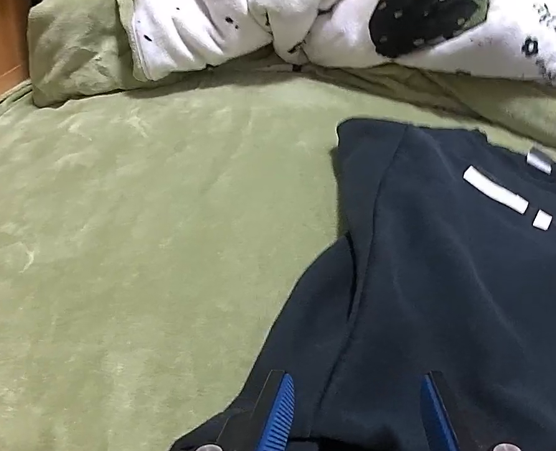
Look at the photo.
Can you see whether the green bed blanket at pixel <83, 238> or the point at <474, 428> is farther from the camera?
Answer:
It's the green bed blanket at pixel <83, 238>.
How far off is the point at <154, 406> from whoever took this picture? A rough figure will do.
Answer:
Close to 0.16 m.
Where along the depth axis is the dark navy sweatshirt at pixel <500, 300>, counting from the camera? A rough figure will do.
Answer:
Maybe 0.19 m.
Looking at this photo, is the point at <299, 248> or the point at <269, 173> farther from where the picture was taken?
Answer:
The point at <269, 173>.
